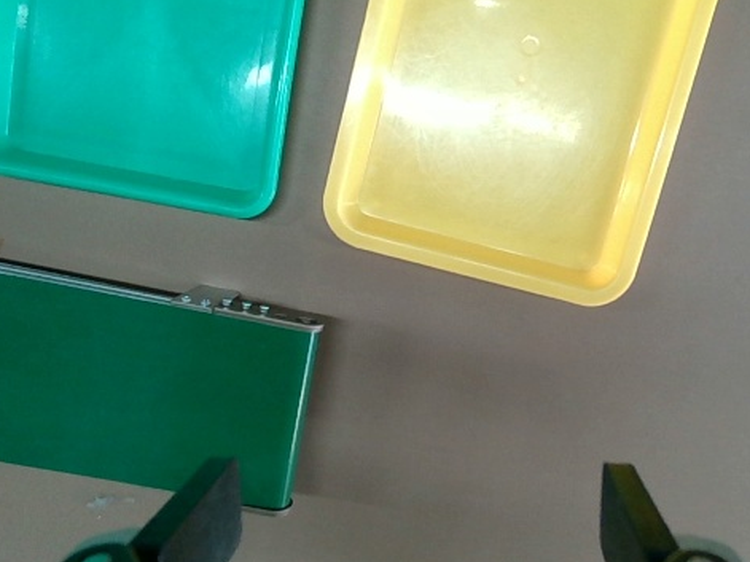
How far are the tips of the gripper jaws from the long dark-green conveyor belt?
405 mm
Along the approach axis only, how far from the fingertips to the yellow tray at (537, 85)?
372 mm
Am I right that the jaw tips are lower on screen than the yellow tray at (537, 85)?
yes
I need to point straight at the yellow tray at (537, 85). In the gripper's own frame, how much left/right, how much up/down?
73 mm to the right; 158 mm up
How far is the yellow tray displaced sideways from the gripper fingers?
73 mm to the right
